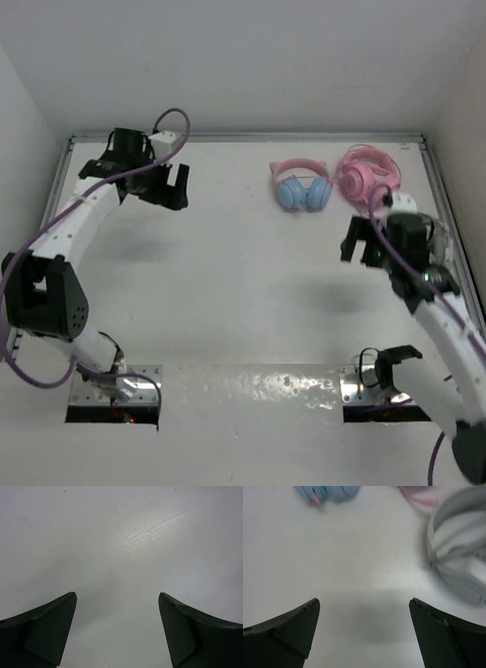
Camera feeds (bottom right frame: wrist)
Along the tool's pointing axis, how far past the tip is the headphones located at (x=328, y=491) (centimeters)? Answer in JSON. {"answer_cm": 27.1}
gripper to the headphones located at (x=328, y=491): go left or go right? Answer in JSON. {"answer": "left"}
